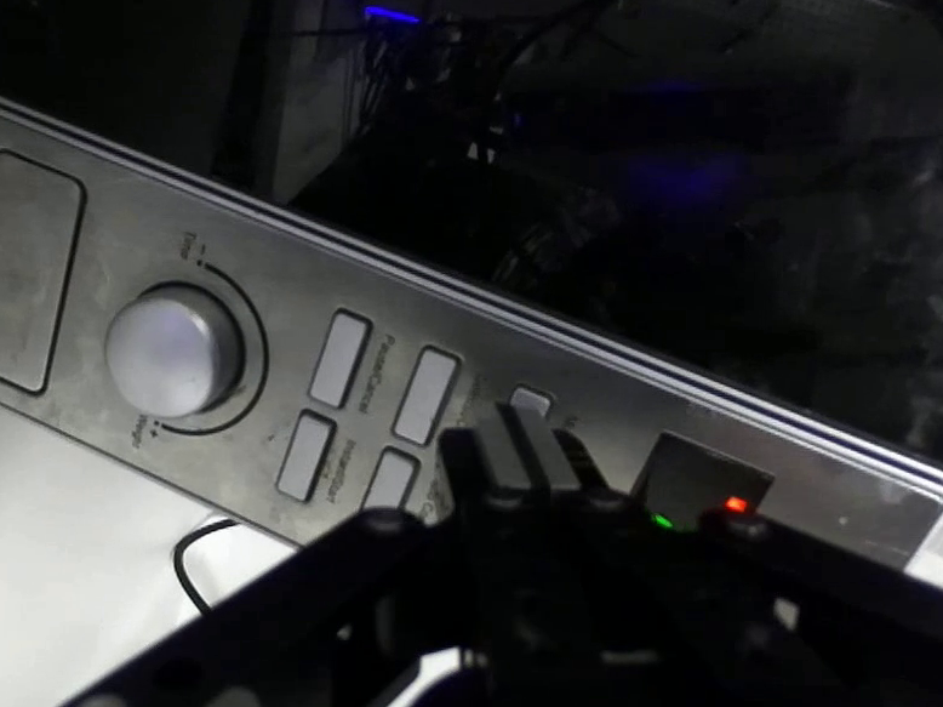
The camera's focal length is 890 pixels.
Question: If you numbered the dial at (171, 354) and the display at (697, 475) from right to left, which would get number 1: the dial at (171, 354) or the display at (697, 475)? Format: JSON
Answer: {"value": "the display"}

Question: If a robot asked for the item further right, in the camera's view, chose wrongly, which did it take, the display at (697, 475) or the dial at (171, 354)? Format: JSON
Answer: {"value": "the dial"}

